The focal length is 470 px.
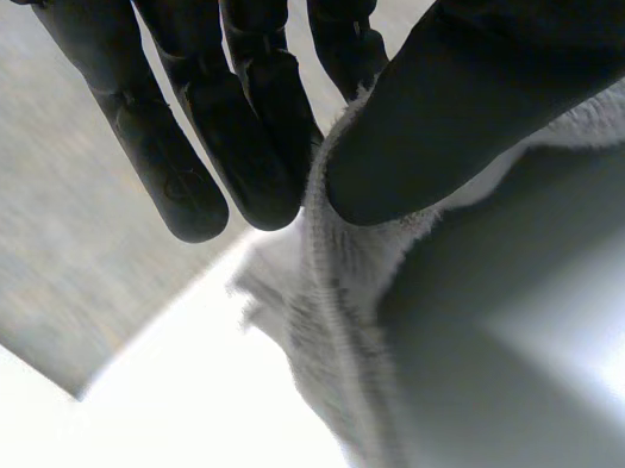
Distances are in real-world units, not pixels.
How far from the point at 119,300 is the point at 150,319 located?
0.156 ft

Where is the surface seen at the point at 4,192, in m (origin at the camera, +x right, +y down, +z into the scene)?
(-0.358, -0.048, 0.545)

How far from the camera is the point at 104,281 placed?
23.75 inches

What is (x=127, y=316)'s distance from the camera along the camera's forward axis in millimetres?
621

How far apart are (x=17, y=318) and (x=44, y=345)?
48 millimetres

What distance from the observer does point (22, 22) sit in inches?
20.43

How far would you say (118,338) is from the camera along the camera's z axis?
622 millimetres

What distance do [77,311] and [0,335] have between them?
0.090 meters

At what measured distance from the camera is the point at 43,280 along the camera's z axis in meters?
0.579

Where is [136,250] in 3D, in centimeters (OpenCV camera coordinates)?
(-22.8, 2.2, 60.8)

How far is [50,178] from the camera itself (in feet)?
1.837

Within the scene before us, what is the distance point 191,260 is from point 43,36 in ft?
1.023

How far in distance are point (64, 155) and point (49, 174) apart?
0.095ft

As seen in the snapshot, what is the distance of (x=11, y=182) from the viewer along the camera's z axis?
1.790ft

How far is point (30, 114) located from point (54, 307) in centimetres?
23.5

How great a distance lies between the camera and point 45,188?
1.839ft

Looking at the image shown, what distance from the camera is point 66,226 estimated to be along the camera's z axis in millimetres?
576

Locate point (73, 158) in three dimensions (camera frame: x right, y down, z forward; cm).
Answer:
(-28.7, -9.0, 56.4)
